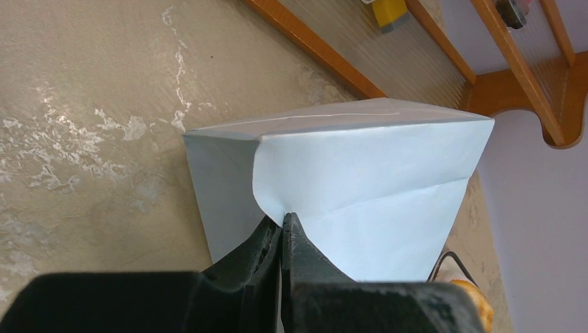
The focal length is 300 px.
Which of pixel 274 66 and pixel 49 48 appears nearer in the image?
pixel 49 48

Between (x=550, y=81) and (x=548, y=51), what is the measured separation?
0.127 feet

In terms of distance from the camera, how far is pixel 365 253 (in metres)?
0.21

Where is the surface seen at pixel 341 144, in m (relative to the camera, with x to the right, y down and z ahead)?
(0.022, -0.013, 0.150)

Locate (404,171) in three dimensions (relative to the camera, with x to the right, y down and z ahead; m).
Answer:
(0.068, 0.001, 0.190)

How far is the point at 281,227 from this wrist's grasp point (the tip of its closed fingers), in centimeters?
2.5

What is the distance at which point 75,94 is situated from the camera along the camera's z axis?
0.685 feet

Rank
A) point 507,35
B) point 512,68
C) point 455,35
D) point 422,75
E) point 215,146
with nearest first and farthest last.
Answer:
point 215,146, point 507,35, point 512,68, point 422,75, point 455,35

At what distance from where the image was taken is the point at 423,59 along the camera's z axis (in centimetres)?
47.0

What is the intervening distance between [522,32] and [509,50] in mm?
58

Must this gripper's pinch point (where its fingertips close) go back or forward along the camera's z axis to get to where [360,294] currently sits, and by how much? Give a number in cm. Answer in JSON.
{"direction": "back", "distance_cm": 11.6}

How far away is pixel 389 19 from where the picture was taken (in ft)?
1.22

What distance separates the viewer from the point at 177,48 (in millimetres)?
250

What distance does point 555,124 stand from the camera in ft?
1.27

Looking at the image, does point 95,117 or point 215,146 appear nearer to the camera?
point 215,146

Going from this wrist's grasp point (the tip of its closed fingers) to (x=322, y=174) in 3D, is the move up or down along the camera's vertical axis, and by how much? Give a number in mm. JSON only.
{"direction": "up", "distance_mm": 21}

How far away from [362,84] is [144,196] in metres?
0.27

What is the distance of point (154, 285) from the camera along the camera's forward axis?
0.03 m

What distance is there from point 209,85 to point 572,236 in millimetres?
693

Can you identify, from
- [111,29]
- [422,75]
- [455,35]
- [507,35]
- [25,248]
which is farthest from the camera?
[455,35]

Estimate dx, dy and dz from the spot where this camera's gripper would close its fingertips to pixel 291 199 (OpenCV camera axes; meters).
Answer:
(0.004, -0.009, 0.001)

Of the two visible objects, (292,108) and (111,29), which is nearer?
(111,29)

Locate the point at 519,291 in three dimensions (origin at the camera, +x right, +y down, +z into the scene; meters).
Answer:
(0.523, 0.286, 0.699)

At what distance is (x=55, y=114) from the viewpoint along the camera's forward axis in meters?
0.20

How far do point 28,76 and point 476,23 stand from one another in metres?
0.59

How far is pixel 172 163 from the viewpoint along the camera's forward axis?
248 millimetres

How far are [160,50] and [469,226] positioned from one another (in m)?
0.61
